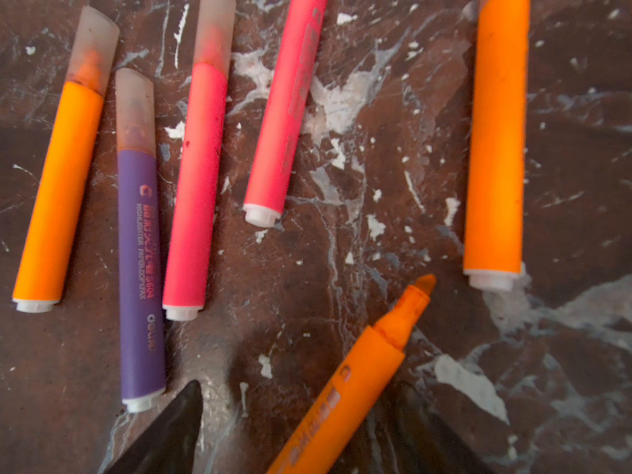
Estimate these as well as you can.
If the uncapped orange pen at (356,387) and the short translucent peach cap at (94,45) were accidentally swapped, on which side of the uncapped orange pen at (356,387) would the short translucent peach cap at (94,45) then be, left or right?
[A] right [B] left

A

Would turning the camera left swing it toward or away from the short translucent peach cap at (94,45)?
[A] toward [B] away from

A

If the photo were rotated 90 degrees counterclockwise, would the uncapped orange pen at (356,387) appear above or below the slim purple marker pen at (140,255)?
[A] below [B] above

B

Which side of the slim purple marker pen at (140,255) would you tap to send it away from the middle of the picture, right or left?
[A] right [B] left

A

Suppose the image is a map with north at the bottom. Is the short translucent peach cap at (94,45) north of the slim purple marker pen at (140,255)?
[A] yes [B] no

B

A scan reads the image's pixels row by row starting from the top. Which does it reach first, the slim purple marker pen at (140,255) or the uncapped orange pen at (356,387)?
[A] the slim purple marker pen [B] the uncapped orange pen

A

